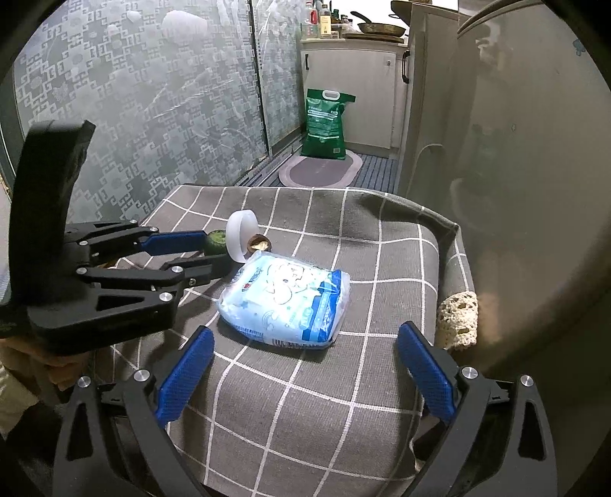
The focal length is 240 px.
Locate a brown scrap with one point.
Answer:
(260, 244)

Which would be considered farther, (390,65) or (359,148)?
(359,148)

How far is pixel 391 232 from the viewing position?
17.8 centimetres

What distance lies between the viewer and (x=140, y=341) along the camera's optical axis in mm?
118

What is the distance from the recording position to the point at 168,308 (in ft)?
0.315

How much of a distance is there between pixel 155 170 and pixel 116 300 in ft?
1.973

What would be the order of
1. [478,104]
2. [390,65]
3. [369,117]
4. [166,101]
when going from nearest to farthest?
[478,104]
[166,101]
[390,65]
[369,117]

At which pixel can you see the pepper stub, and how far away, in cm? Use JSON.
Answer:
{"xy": [216, 244], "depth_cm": 16.8}

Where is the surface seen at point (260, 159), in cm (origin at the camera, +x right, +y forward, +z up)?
(-20.7, 101.8, 45.6)

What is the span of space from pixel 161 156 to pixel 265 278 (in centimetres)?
61.4

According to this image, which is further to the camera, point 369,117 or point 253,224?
point 369,117

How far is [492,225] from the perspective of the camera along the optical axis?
13.0 cm

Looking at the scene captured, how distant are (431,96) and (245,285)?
0.465m

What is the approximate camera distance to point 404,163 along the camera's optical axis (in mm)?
461

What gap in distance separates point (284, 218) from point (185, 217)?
108 mm

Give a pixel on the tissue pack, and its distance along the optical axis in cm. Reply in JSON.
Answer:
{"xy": [286, 302], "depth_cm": 12.8}

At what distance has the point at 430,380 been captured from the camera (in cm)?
7.2

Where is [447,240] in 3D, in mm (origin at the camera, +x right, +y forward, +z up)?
(119, 170, 14)

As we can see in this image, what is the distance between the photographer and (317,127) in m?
1.180

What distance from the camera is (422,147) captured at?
40.6cm
